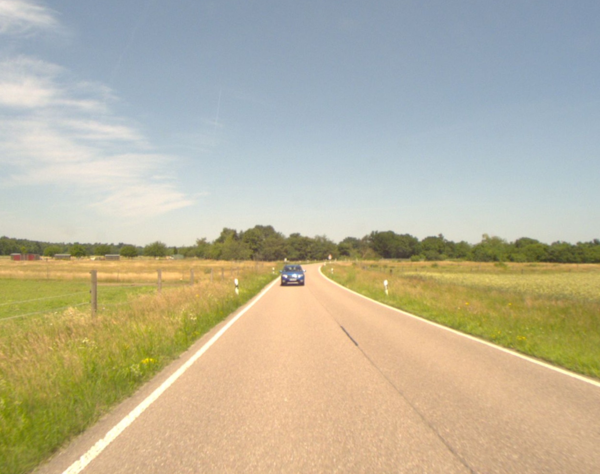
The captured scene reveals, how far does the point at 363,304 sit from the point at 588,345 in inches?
442

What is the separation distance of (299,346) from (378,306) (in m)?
10.2

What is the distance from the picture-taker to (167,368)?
7062 millimetres

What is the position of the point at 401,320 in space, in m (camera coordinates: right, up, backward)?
(3.20, -2.68, -13.88)

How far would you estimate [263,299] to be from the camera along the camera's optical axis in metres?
21.6

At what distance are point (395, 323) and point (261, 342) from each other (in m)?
5.16

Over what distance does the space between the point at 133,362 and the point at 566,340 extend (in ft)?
28.6

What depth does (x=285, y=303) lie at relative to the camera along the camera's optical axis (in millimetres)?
19275

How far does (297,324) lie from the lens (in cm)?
1228

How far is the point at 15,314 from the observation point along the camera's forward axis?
13444mm

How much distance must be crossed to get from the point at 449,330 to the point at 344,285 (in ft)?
74.9

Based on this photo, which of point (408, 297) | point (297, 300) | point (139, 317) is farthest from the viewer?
point (297, 300)

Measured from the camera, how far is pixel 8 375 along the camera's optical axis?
5.17 m

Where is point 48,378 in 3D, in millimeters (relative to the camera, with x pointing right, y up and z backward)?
(-3485, -1958, -5806)

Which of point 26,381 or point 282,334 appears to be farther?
point 282,334

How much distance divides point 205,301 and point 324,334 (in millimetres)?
6543

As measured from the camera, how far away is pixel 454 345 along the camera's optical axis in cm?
943

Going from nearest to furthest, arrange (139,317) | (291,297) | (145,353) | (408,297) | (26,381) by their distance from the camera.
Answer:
(26,381) < (145,353) < (139,317) < (408,297) < (291,297)

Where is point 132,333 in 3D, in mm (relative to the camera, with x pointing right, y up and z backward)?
(-3375, -1943, -8586)

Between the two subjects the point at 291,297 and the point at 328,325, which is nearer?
the point at 328,325

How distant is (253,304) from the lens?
18.5 meters

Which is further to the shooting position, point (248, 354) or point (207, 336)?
point (207, 336)

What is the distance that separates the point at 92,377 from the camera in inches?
216
